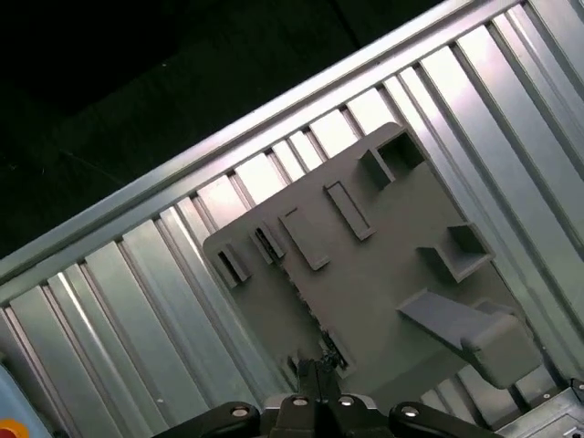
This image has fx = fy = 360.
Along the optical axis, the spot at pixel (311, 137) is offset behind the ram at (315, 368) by 0.18 metres.
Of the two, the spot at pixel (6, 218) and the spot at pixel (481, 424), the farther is the spot at pixel (6, 218).
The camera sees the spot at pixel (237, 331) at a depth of 0.32 metres.
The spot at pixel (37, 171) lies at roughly 1.12 metres from the camera.
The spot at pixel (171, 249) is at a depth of 0.33 metres.
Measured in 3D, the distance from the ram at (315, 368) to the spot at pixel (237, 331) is 0.18 metres.
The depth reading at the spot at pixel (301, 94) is 0.33 metres.
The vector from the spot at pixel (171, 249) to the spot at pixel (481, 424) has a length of 0.32 metres.
